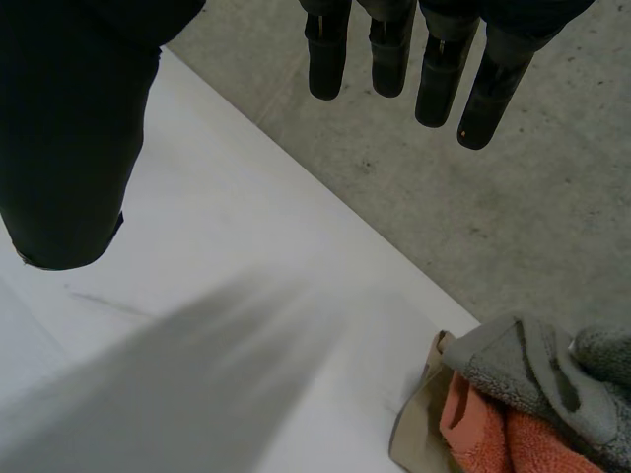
(1) What depth does the camera see pixel (x=254, y=233) at?
Solution: Around 38.1 centimeters.
(2) In the actual world, pixel (x=206, y=311) is how far from pixel (x=576, y=57)?
Solution: Around 59.3 centimeters.
(3) Which is further off, pixel (x=296, y=30) or pixel (x=496, y=334)?
Solution: Pixel (x=296, y=30).
(4) For pixel (x=71, y=303) and pixel (x=206, y=311), which is farther from the camera?
Solution: Pixel (x=206, y=311).
(5) Compute the depth of pixel (x=576, y=57) in camera coordinates.
Solution: Around 53.1 centimeters.
(6) i need the depth for pixel (x=410, y=67)
Solution: Around 60.7 centimeters.
